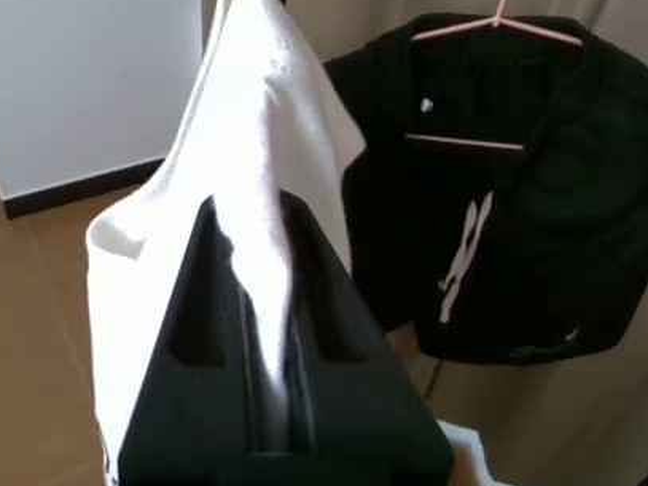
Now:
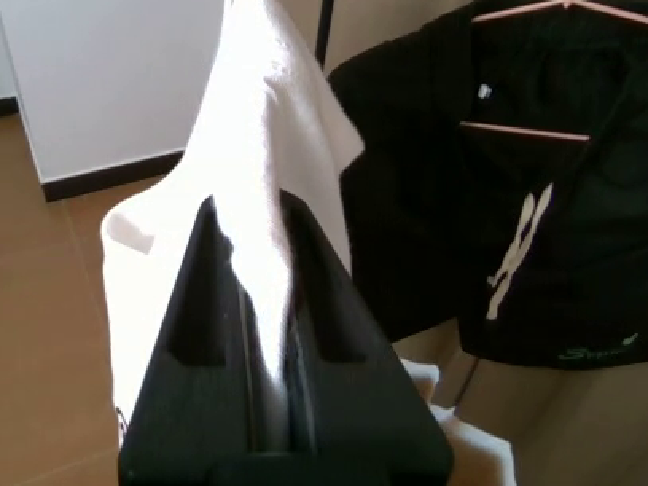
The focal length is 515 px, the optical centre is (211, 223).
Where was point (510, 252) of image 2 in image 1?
[457, 257]
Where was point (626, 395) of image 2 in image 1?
[575, 386]
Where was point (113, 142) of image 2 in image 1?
[74, 156]
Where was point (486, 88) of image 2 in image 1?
[427, 102]
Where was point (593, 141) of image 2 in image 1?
[526, 150]
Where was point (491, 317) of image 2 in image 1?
[444, 320]
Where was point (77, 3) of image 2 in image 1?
[32, 19]
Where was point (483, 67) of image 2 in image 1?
[423, 82]
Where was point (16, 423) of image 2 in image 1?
out of view
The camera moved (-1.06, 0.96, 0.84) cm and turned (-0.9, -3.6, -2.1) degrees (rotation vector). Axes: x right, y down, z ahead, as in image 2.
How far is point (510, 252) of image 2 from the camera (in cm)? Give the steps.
Same point in image 1: (457, 257)
Lens distortion: small
Corrected for the turn = (457, 257) rotated by (0.9, 3.6, 2.1) degrees = (496, 260)
Parallax in x = 496 - 510 = -14 px
Pixels from centre = 496 - 211 = 285 px
Depth = (focal length * move right - pixels from centre * move ahead) / parallax = (515 * (-1.06) - 285 * 0.84) / (-14) = (-545.9 - 239.4) / (-14) = -785.3 / (-14) = 56.1 cm
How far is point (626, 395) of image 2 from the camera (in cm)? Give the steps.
Same point in image 1: (575, 386)
Lens distortion: too large to triangulate
Depth ≈ 93.9 cm
